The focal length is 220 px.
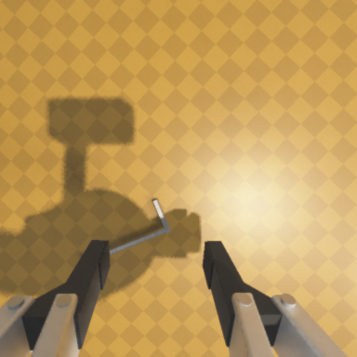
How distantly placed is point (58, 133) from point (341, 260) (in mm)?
218

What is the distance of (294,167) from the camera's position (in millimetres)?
155

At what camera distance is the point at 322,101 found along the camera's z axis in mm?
153

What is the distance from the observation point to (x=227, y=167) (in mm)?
156

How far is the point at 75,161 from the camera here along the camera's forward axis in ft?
0.511

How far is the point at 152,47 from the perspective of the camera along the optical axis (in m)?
0.152

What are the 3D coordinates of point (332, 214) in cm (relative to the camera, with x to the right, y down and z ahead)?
(10.5, 2.5, 15.7)

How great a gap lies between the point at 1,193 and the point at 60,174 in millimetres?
47

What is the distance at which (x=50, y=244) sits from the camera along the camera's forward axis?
0.520 ft

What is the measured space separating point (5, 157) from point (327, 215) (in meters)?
0.232

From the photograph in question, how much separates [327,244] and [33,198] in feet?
0.688

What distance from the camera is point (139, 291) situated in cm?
16.0

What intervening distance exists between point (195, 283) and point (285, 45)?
176 millimetres

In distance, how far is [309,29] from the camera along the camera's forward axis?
151 mm

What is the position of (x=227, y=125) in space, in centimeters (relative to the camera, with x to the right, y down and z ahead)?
(3.3, -3.7, 15.4)

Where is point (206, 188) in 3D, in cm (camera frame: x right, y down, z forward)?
(2.0, 0.7, 15.6)

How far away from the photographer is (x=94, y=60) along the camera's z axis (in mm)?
152
